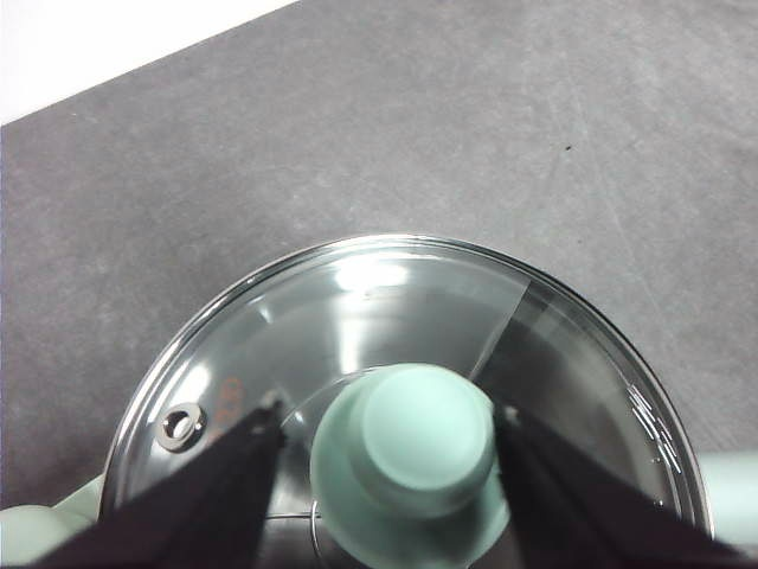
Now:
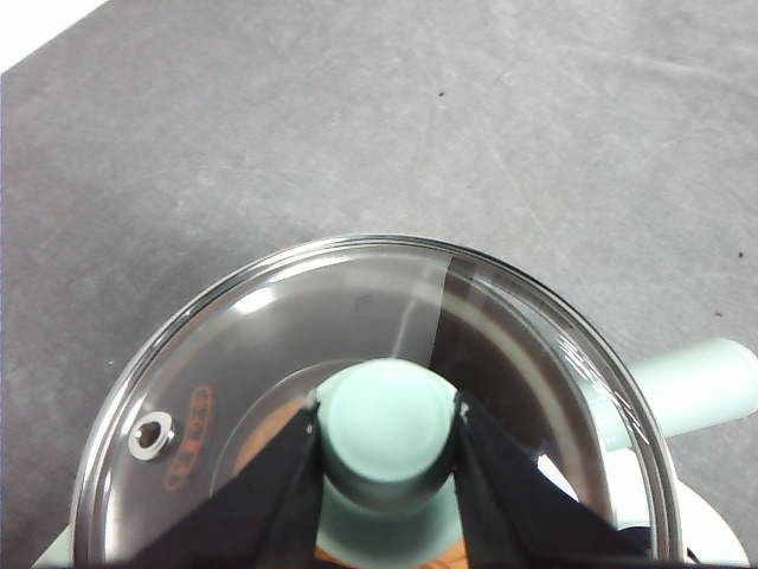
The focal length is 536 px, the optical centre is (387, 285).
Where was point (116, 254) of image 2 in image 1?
[226, 229]
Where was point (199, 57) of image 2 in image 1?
[344, 73]
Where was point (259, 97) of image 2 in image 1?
[390, 118]
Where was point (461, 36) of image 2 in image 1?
[599, 98]
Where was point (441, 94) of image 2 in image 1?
[568, 147]
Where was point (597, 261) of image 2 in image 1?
[707, 348]
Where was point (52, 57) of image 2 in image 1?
[215, 48]
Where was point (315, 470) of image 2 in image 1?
on the gripper
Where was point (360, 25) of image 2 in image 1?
[501, 71]
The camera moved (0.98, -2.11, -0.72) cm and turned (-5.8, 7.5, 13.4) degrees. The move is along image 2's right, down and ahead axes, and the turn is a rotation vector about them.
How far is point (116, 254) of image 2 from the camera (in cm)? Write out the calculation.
Match in image 1: (226, 229)
Lens distortion: small
Without the rotation = (226, 229) rotated by (5.8, -7.5, -13.4) degrees = (128, 220)
Parallax in y = 220 − 254 = -34 px
Pixels from centre = 220 − 285 = -65 px
Depth = (focal length × move down − pixels from centre × move ahead) / parallax = (536 × (-2.11) − (-65) × (-0.72)) / (-34) = (-1130.96 − 46.8) / (-34) = -1177.76 / (-34) = 34.6 cm
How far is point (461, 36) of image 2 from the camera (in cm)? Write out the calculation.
Match in image 1: (599, 98)
Lens distortion: small
Without the rotation = (599, 98) rotated by (5.8, -7.5, -13.4) degrees = (475, 6)
Parallax in y = 6 − 36 = -30 px
Pixels from centre = 6 − 285 = -279 px
Depth = (focal length × move down − pixels from centre × move ahead) / parallax = (536 × (-2.11) − (-279) × (-0.72)) / (-30) = (-1130.96 − 200.88) / (-30) = -1331.84 / (-30) = 44.4 cm
